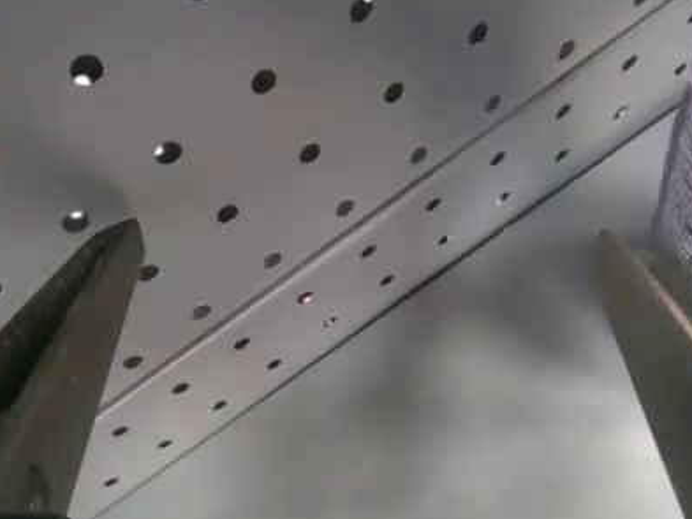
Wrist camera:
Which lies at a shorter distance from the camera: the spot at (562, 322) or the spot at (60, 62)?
The spot at (60, 62).
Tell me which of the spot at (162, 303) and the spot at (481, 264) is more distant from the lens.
The spot at (481, 264).
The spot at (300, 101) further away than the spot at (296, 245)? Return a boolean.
False
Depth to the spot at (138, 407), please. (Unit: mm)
171 mm.
